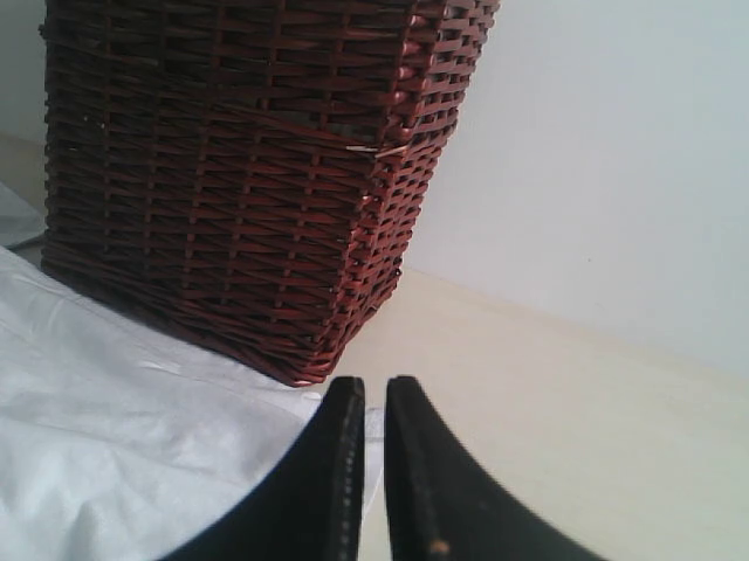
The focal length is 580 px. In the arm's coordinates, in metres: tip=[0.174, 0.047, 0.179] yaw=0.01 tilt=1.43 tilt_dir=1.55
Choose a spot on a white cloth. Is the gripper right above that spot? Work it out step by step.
White cloth: at (138, 433)
Where the gripper would land: below the picture
Offset right in the picture ≈ -0.103 m
Offset up in the picture ≈ 0.183 m
Picture right, in the arm's axes = (cos(yaw), sin(yaw)) = (cos(0.01), sin(0.01)) = (1.000, 0.010)
Picture up, in the arm's axes = (-sin(yaw), cos(yaw)) = (-0.010, 1.000)
Move = offset right × picture right + offset up × picture up = -0.103 × (1.000, 0.010) + 0.183 × (-0.010, 1.000) = (-0.105, 0.182) m
Target = tip + move = (0.174, 0.047) + (-0.105, 0.182) = (0.069, 0.229) m
Distance to move = √((-0.105)² + 0.182²) = 0.210 m
Lined up (within 0.02 m)? 0.210 ≥ 0.02, so no
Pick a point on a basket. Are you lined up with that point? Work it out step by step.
Basket: at (246, 146)
Where the gripper would land: below the picture
Offset right in the picture ≈ -0.073 m
Offset up in the picture ≈ 0.293 m
Picture right, in the arm's axes = (cos(yaw), sin(yaw)) = (cos(0.01), sin(0.01)) = (1.000, 0.010)
Picture up, in the arm's axes = (-sin(yaw), cos(yaw)) = (-0.010, 1.000)
Move = offset right × picture right + offset up × picture up = -0.073 × (1.000, 0.010) + 0.293 × (-0.010, 1.000) = (-0.076, 0.292) m
Target = tip + move = (0.174, 0.047) + (-0.076, 0.292) = (0.098, 0.339) m
Distance to move = √((-0.076)² + 0.292²) = 0.302 m
Lined up (within 0.02 m)? 0.302 ≥ 0.02, so no
